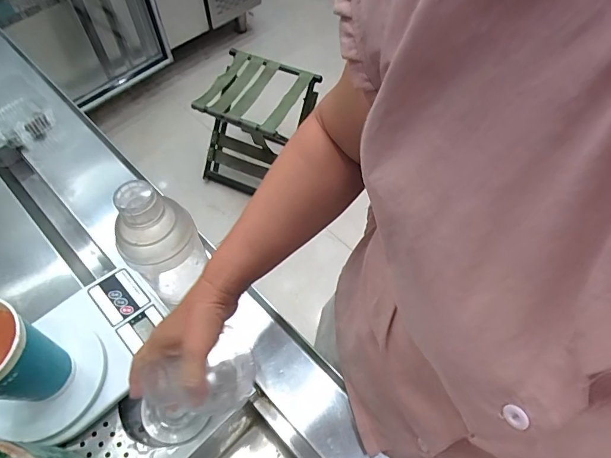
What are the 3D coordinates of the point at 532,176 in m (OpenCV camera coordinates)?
(0.099, -0.023, 0.176)

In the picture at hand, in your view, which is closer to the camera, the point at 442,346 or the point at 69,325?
the point at 442,346

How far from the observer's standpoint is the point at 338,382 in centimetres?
51.4

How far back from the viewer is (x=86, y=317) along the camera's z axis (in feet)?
1.734

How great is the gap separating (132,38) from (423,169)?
2294 mm

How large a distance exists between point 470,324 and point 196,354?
0.817ft

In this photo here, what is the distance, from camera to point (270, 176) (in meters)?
0.382

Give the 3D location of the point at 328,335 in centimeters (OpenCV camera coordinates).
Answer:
(3.0, 14.2, 54.3)

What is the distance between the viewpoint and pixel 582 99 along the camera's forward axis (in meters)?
0.158

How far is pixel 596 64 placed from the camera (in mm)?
151

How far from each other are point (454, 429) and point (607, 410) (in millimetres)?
148

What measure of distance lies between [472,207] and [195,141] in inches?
62.40

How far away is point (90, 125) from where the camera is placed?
752 millimetres

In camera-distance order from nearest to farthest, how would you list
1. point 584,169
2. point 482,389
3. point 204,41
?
point 584,169 → point 482,389 → point 204,41

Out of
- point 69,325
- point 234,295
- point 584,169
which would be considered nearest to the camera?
point 584,169

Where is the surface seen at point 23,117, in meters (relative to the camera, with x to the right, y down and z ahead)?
(-0.523, -0.207, 0.767)

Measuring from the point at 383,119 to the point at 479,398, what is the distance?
6.02 inches

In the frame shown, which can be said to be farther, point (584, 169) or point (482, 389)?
point (482, 389)

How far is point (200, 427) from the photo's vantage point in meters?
0.487

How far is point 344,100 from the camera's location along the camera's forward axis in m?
0.367

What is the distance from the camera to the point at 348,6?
0.713 feet

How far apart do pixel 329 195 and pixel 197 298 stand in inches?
6.30

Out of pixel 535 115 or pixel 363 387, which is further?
pixel 363 387
